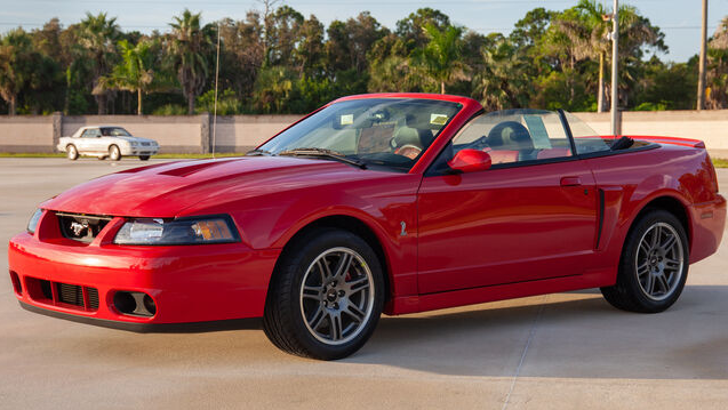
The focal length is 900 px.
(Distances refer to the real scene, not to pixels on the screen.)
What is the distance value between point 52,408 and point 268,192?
1.47 metres

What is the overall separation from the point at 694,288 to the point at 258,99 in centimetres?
5853

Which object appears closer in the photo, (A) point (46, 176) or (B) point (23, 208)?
(B) point (23, 208)

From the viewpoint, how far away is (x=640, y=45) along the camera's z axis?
51.1 metres

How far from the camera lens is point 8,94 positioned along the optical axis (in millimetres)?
65426

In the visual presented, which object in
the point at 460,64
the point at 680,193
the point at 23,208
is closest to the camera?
the point at 680,193

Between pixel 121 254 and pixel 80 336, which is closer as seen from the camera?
pixel 121 254

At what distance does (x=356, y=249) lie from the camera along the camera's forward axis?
4918mm

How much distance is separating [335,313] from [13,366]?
5.84 feet

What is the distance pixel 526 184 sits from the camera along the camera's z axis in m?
5.64

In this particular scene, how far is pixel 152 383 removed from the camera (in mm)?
4546

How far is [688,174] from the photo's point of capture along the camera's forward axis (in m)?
6.73

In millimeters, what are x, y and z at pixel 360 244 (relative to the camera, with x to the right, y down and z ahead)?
(-19, 219, 4930)

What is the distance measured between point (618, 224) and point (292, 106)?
58.9 metres

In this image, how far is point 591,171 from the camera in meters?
6.02

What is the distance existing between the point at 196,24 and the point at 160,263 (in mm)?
62761

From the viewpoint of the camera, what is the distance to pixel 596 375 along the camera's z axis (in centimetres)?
472

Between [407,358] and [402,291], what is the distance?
1.24 feet

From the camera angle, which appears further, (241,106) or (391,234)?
(241,106)

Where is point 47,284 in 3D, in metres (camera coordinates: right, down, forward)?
(-1.71, 0.43, 4.87)

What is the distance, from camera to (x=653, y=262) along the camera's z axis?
21.3ft

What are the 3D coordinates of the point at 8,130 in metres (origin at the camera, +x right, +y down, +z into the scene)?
(-22.24, -4.65, 56.36)

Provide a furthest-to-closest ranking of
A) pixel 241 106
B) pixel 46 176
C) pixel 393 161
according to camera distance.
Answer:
pixel 241 106
pixel 46 176
pixel 393 161
